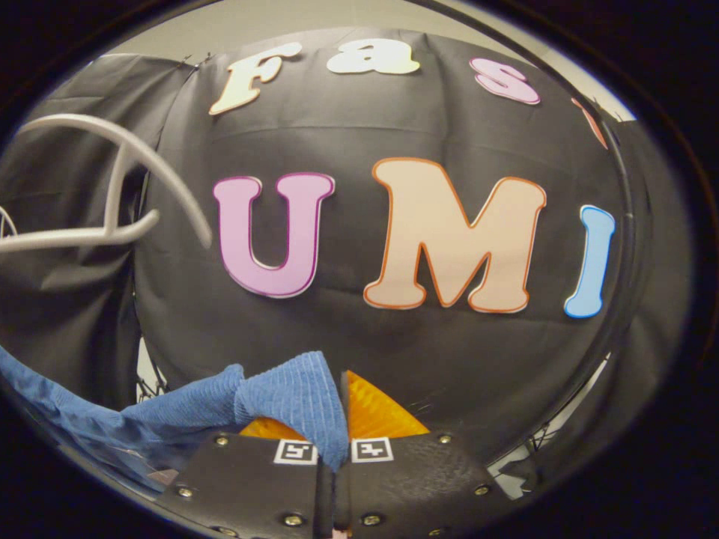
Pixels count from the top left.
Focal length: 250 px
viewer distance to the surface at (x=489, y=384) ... 437 mm
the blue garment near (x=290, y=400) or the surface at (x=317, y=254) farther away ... the surface at (x=317, y=254)
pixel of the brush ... brush not found
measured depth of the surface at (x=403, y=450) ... 58 mm
